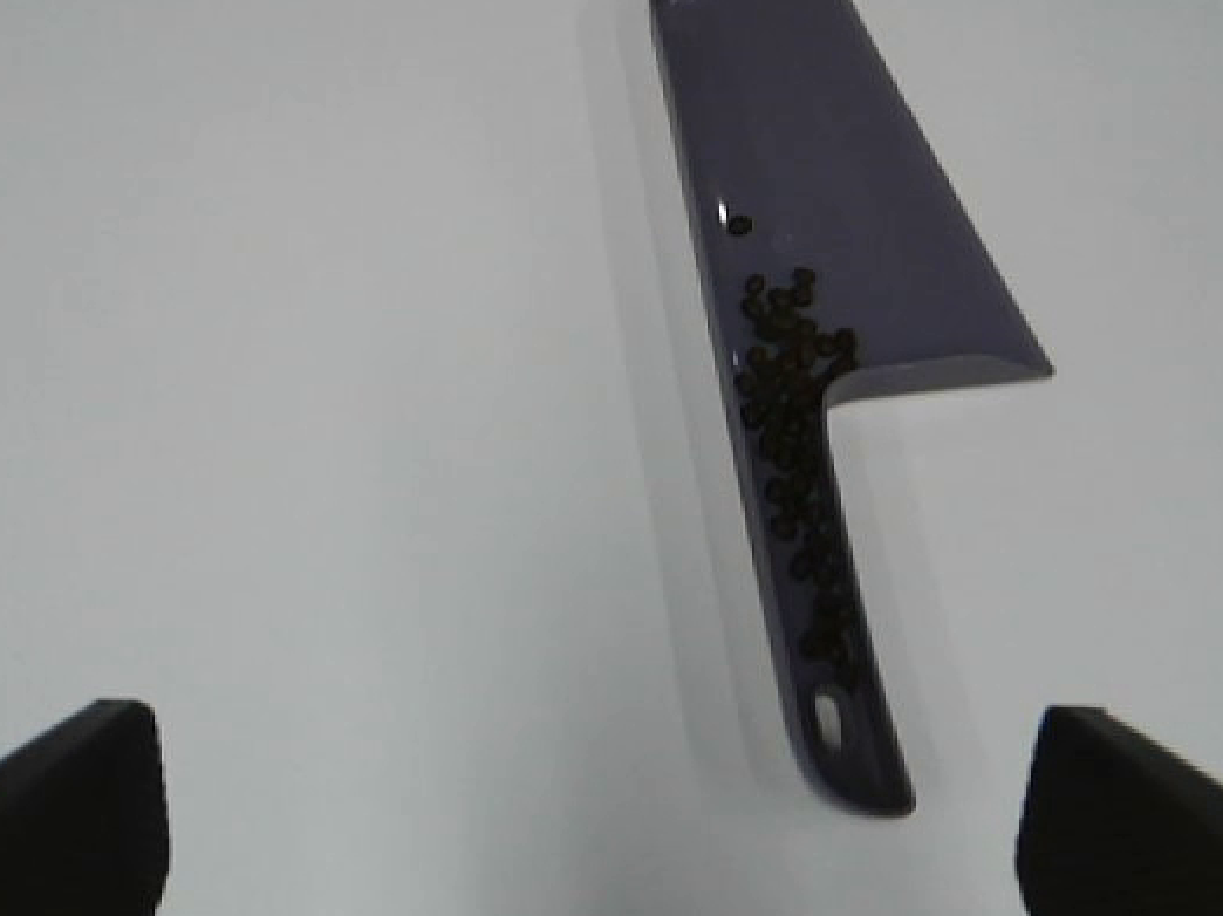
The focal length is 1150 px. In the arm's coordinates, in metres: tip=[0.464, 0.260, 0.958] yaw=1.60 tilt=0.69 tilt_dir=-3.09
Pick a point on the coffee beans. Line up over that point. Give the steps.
Coffee beans: at (795, 427)
Where the gripper would land: (597, 847)
Error right in the picture ≈ 0.066 m
Error up in the picture ≈ 0.136 m
Picture right, in the arm's axes = (cos(yaw), sin(yaw)) = (cos(1.60), sin(1.60)) = (-0.029, 1.000)
Picture up, in the arm's axes = (-sin(yaw), cos(yaw)) = (-1.000, -0.029)
Move = error right × picture right + error up × picture up = 0.066 × (-0.029, 1.000) + 0.136 × (-1.000, -0.029) = (-0.138, 0.062) m
New position = tip + move = (0.464, 0.260) + (-0.138, 0.062) = (0.326, 0.322) m
Distance to move = √((-0.138)² + 0.062²) = 0.151 m
Lined up before the move (within 0.02 m)? 0.151 ≥ 0.02, so no
